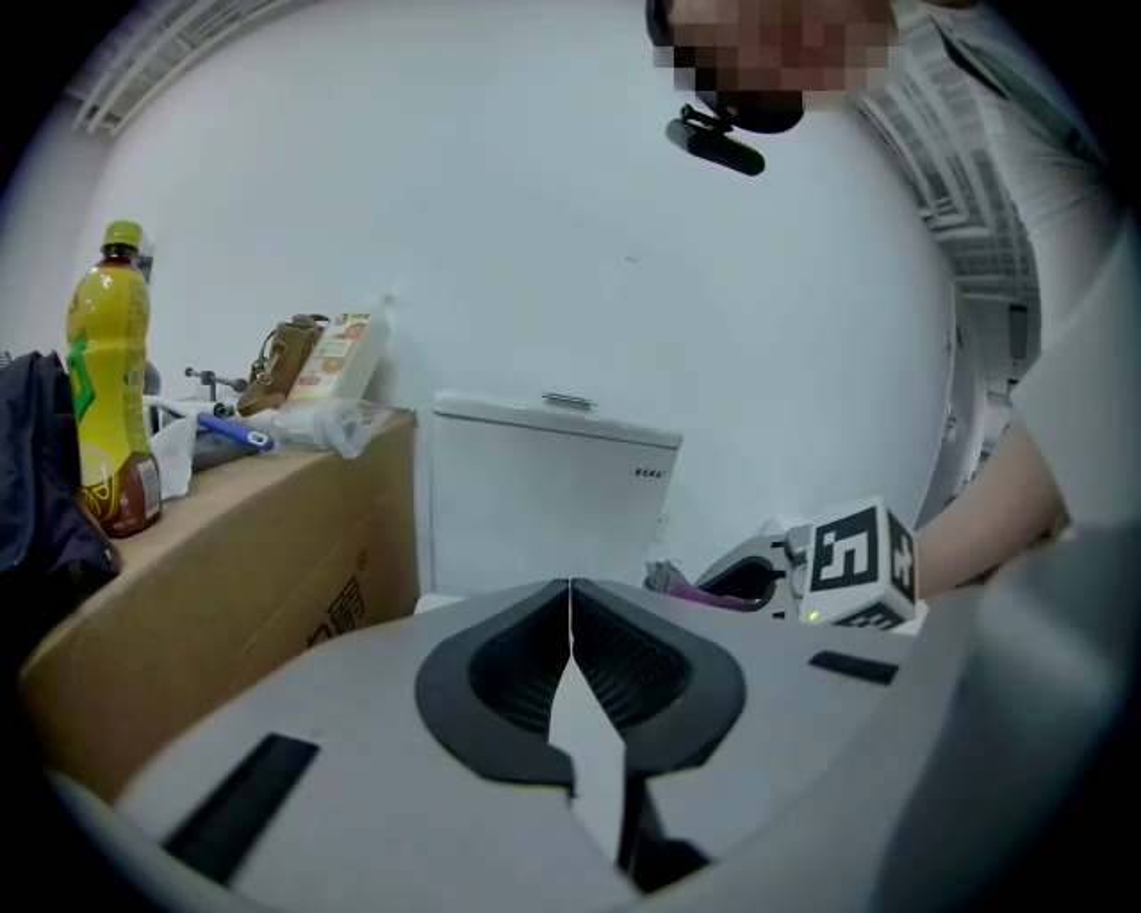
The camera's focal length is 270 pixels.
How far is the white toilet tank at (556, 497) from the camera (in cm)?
39.2
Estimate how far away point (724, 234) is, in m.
0.495
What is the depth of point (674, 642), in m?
0.060
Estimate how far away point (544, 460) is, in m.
0.351
